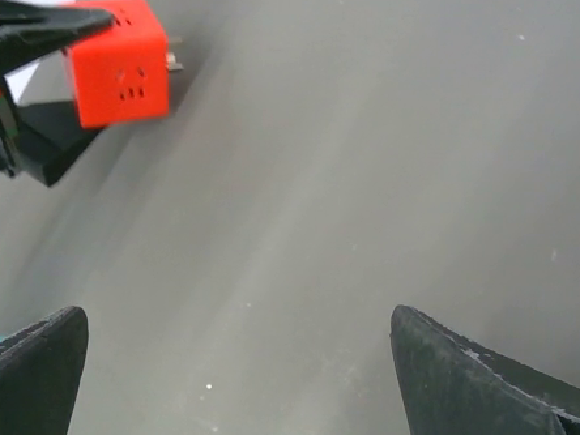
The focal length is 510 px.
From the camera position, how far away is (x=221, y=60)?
0.351 m

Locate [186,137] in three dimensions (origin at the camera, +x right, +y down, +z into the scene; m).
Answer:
(-0.070, -0.053, 0.341)

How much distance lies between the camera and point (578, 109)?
202 mm

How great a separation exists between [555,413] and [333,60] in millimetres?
240

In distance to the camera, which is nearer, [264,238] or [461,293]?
[461,293]

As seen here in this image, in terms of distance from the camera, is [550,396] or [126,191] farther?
[126,191]

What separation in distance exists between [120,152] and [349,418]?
26.9 centimetres

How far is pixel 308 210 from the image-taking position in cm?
25.7

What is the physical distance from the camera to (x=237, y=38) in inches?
13.76

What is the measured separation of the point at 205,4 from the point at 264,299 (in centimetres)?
25.0

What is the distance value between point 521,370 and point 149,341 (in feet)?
0.751

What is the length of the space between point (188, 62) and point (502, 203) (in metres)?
0.254

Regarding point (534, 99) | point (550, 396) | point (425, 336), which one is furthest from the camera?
point (534, 99)

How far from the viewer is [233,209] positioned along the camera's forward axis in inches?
11.36

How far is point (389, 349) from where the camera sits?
206 millimetres

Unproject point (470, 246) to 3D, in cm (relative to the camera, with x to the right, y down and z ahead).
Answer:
(7.0, 1.1, 20.4)

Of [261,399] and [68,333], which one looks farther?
[261,399]

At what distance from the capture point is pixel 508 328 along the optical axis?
7.25 inches

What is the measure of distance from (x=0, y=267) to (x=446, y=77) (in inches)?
15.45

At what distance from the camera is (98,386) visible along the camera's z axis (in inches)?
11.69

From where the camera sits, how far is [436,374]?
11.7cm

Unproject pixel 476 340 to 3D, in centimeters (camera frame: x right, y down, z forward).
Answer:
(6.8, 4.5, 18.9)

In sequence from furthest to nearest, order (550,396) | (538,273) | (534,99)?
(534,99) > (538,273) > (550,396)
